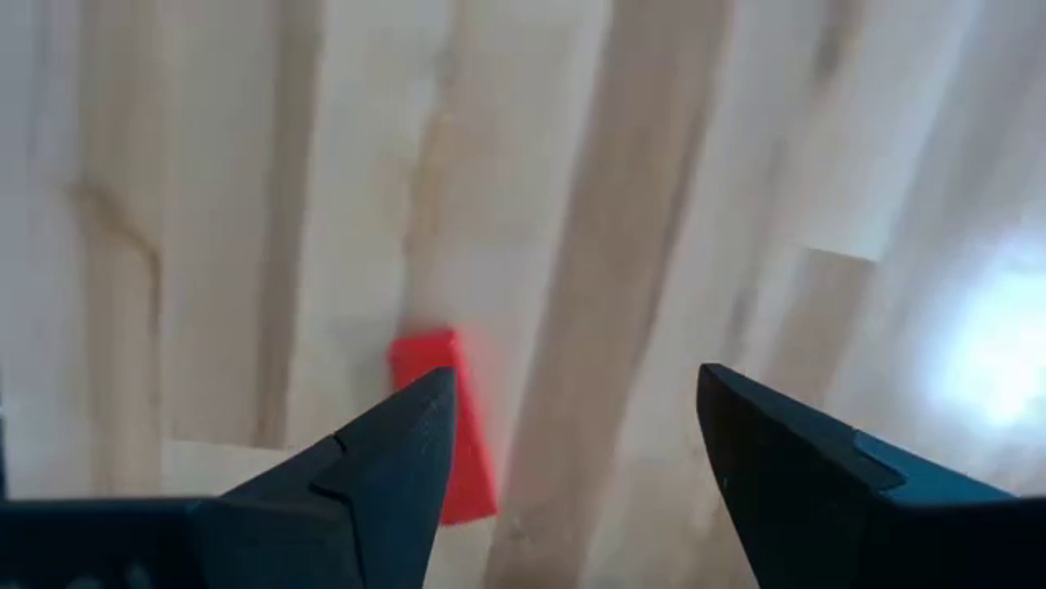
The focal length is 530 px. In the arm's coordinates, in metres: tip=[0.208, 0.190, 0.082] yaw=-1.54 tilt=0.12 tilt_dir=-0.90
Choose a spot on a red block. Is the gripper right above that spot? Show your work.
Red block: pixel (422, 352)
Going straight down, the gripper lands at: (537, 273)
Error right in the picture ≈ -0.043 m
Error up in the picture ≈ -0.026 m
Picture right, in the arm's axes = (cos(yaw), sin(yaw)) = (cos(-1.54), sin(-1.54)) = (0.031, -1.000)
Picture up, in the arm's axes = (-sin(yaw), cos(yaw)) = (1.000, 0.031)
Move = error right · picture right + error up · picture up = -0.043 · (0.031, -1.000) + (-0.026) · (1.000, 0.031) = (-0.027, 0.042) m
New position = tip + move = (0.208, 0.190) + (-0.027, 0.042) = (0.181, 0.232) m
Distance to move = √((-0.027)² + 0.042²) = 0.050 m
Lined up (within 0.02 m)? 0.050 ≥ 0.02, so no
